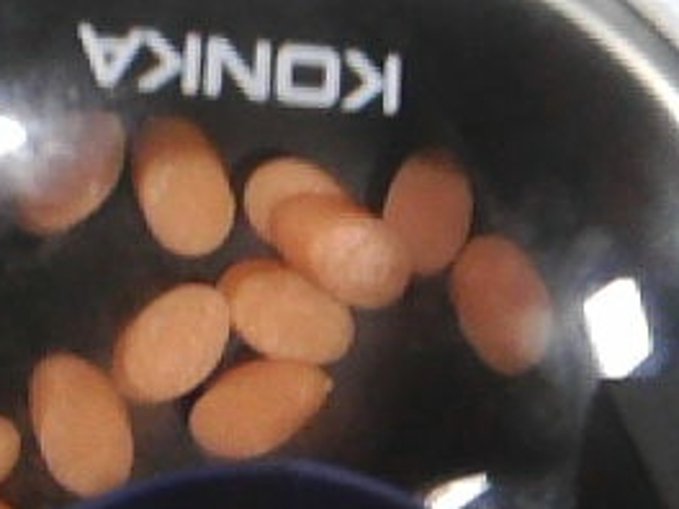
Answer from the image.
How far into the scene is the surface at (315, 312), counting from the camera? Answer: 23.0 centimetres.
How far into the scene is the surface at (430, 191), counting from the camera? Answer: 23.1 centimetres.
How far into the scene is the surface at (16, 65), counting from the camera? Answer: 21.6 centimetres.
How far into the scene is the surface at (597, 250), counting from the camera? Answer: 24.7 centimetres.
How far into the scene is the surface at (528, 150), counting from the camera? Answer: 24.0 centimetres.
